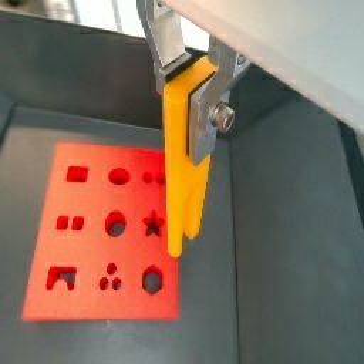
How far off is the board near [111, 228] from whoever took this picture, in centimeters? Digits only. 41.6
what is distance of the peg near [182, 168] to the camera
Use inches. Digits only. 6.2
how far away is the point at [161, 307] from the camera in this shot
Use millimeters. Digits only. 350
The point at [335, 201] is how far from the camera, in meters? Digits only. 0.353
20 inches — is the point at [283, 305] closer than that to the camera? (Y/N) Y
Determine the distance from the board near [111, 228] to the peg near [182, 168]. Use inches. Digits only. 11.7
